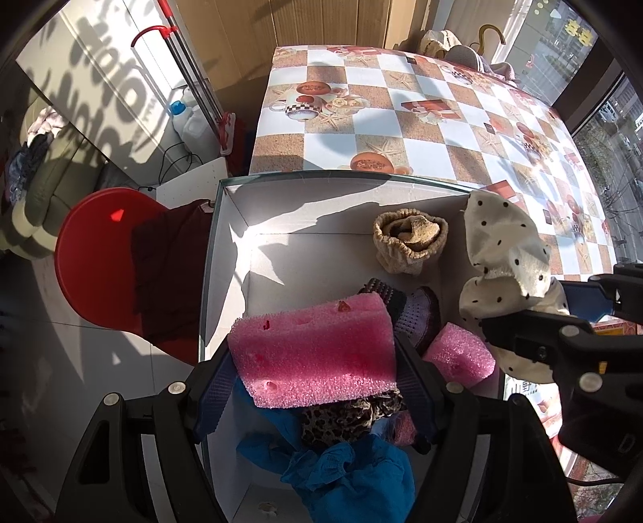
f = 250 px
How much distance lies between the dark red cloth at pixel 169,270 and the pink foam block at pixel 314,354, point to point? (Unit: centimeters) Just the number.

50.3

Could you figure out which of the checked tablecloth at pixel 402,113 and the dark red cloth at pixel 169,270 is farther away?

dark red cloth

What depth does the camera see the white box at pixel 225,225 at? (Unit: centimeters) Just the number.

17.4

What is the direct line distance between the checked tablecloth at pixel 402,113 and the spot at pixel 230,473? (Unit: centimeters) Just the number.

47.1

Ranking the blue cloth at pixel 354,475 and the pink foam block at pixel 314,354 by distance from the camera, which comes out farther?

blue cloth

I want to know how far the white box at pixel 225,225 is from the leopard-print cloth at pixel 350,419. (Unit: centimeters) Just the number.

16.6

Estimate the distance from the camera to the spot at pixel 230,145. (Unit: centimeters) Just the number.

70.8

